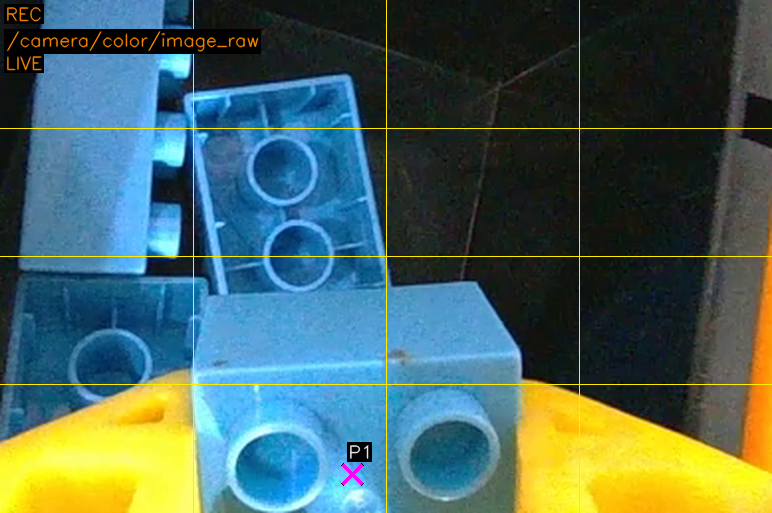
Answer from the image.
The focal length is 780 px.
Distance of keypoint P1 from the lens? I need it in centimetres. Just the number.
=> 8.0
